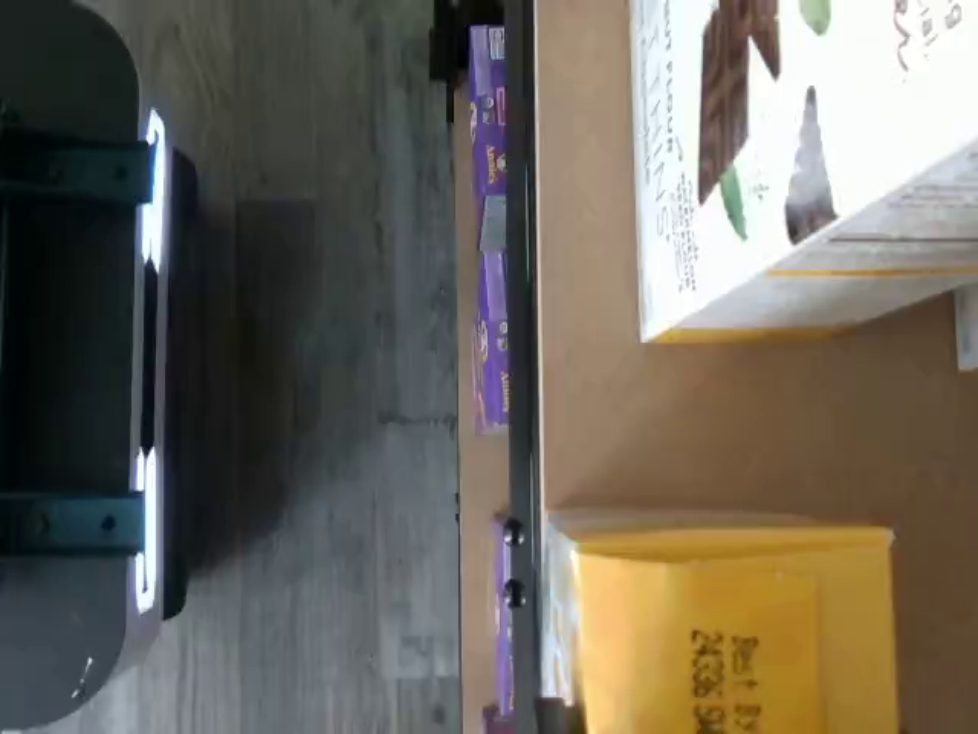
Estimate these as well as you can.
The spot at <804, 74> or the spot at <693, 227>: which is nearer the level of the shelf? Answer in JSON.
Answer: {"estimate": "spot at <693, 227>"}
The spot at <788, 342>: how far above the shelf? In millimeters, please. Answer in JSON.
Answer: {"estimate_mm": 0}
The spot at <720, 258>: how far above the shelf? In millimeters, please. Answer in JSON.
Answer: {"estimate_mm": 76}
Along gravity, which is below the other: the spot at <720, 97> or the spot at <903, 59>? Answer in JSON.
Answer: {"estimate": "spot at <720, 97>"}
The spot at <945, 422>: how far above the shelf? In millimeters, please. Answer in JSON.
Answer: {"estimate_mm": 0}
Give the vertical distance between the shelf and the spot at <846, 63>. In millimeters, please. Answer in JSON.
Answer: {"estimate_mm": 138}
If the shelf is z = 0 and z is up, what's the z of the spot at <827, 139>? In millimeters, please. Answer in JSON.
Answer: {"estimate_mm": 129}
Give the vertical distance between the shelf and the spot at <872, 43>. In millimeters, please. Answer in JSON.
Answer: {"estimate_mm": 146}
